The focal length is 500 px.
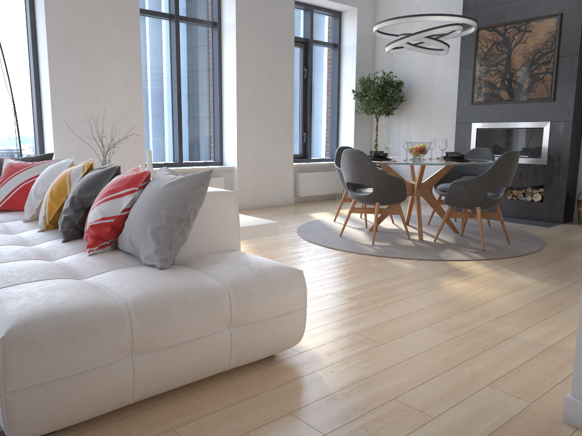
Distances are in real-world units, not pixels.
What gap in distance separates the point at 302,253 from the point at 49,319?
9.52ft

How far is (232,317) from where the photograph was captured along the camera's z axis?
202 cm

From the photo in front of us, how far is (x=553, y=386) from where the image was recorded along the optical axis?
205cm

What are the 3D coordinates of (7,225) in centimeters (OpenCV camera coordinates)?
(-178, 5, 317)

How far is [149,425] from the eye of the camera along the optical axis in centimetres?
175

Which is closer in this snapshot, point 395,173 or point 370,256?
point 370,256

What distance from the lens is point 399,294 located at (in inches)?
128

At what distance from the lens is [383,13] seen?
8051mm

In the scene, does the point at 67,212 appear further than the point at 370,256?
No

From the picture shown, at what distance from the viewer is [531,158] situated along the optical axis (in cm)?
619

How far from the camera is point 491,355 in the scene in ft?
7.70

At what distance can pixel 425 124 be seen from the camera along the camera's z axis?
7.66 meters

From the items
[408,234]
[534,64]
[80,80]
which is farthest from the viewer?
[534,64]

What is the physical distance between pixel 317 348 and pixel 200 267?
2.25ft

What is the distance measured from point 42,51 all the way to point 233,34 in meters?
2.35

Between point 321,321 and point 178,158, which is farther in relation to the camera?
point 178,158

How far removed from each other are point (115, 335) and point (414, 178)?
167 inches

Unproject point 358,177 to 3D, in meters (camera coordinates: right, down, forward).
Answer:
(0.64, -0.38, 4.73)

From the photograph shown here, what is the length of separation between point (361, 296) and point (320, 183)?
4796 mm

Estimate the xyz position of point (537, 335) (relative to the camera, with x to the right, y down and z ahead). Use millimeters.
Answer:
(1265, 603, 2588)

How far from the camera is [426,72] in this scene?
7564mm

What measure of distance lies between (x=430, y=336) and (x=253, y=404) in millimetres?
1081

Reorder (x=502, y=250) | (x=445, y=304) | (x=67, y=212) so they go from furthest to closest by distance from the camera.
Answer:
(x=502, y=250) → (x=445, y=304) → (x=67, y=212)
